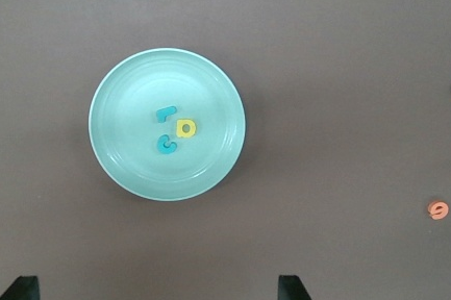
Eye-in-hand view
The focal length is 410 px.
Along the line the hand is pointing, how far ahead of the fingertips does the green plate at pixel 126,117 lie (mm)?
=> The green plate at pixel 126,117 is 365 mm ahead.
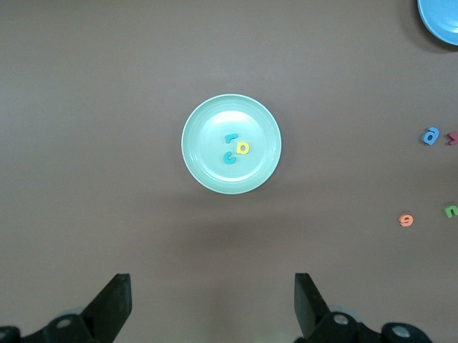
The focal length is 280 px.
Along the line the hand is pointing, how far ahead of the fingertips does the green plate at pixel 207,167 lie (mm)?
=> The green plate at pixel 207,167 is 413 mm ahead.
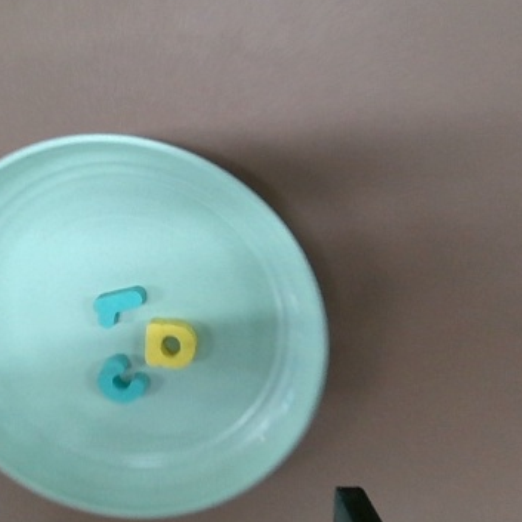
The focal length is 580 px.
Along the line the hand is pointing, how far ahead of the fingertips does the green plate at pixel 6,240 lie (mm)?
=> The green plate at pixel 6,240 is 117 mm ahead.
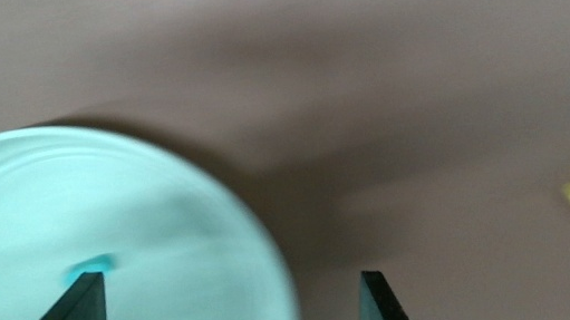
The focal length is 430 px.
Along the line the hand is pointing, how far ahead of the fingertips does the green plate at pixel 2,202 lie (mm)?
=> The green plate at pixel 2,202 is 37 mm ahead.
